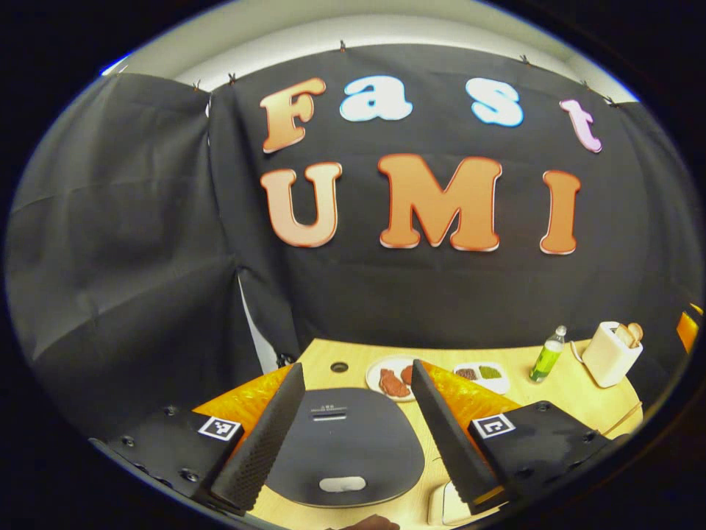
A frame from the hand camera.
Tell me whether pixel (262, 258) is closer to the camera than pixel (486, 178). Write 1 for yes and 0 for no. Answer: 0
Of pixel (327, 202) and the round plate @ (389, 377), which sits deeper in the scene? Reply in plain English. Answer: Pixel (327, 202).
Tell me the distance from the viewpoint to pixel (541, 206). Use centimetres. Reply in plain English. Answer: It's roughly 48.3 cm from the lens.
